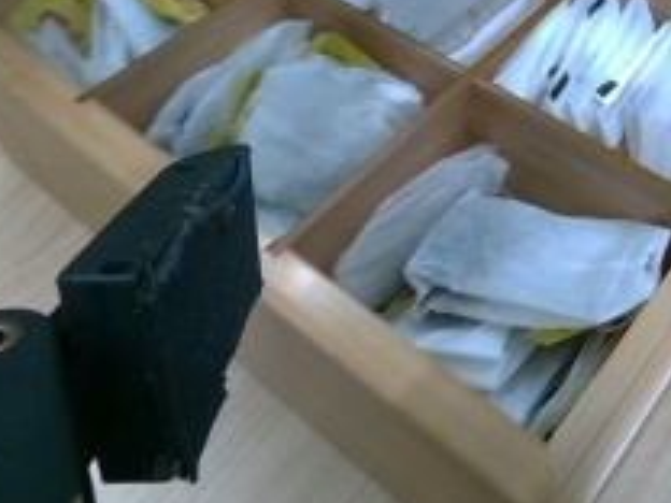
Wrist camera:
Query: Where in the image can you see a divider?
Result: column 391, row 166
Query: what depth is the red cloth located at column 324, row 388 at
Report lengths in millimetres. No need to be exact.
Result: I can't find the red cloth in this picture.
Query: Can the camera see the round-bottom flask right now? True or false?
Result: False.
